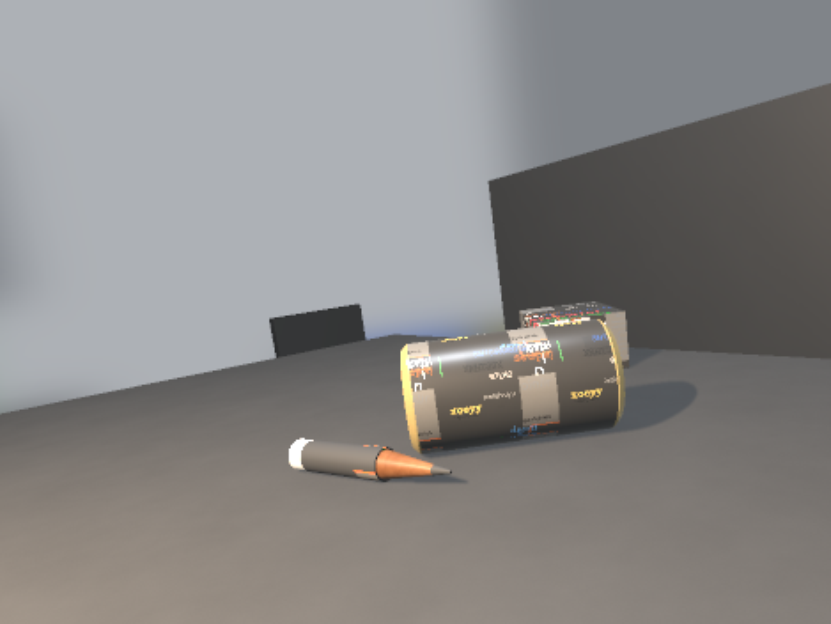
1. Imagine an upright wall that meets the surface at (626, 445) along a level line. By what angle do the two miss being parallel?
~90°.
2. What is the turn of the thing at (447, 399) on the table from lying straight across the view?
~1°.
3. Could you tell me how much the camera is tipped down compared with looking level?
~4°.
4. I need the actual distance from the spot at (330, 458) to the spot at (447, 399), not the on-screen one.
~3 in.
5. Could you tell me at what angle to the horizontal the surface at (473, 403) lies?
~89°.
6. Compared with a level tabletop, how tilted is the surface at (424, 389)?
~69°.
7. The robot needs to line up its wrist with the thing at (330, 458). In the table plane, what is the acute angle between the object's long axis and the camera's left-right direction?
~38°.
